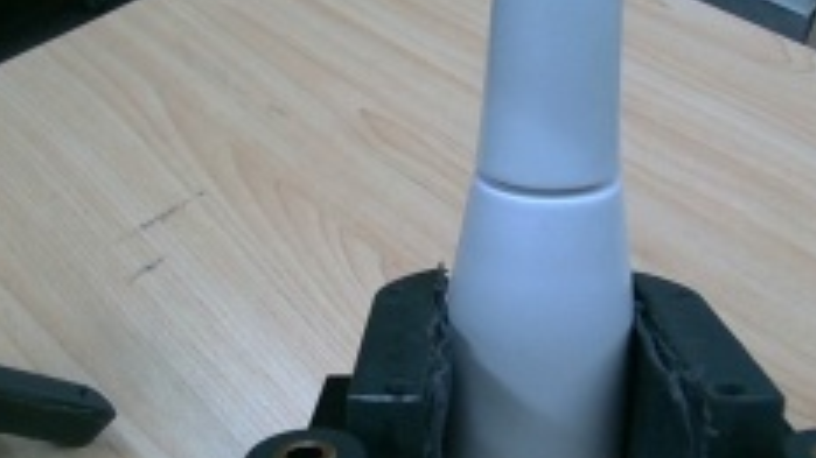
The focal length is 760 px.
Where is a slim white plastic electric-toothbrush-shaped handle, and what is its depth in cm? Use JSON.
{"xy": [541, 393], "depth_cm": 8.8}
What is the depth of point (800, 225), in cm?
30.2
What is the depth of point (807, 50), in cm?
37.2
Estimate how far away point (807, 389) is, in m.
0.255
